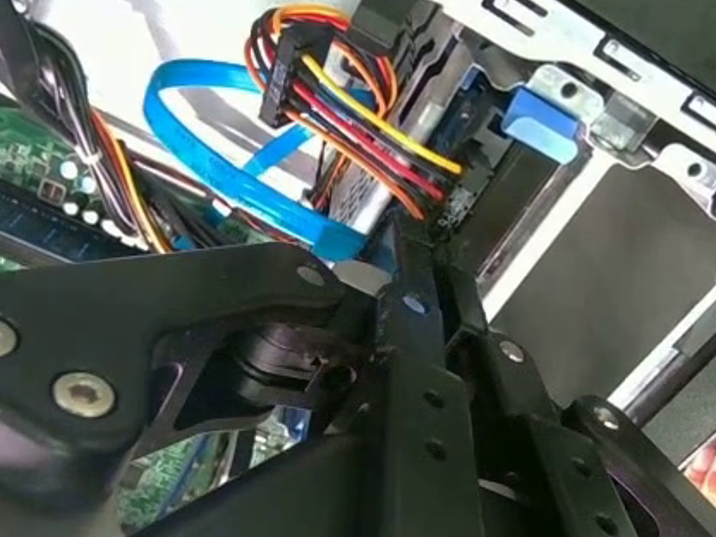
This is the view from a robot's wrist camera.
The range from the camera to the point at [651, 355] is 0.170 metres.
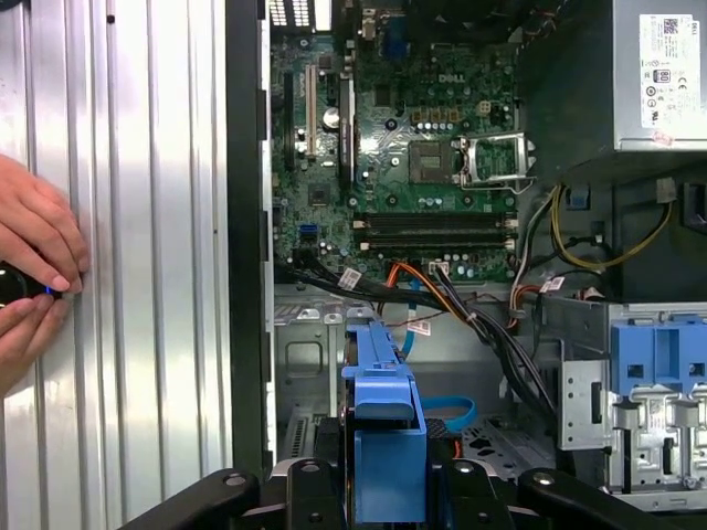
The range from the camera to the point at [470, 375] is 0.457 metres.
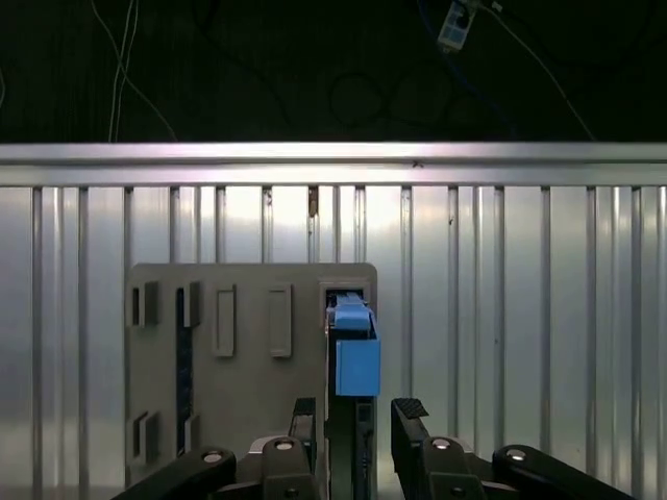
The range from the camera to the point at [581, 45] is 1.185 metres.
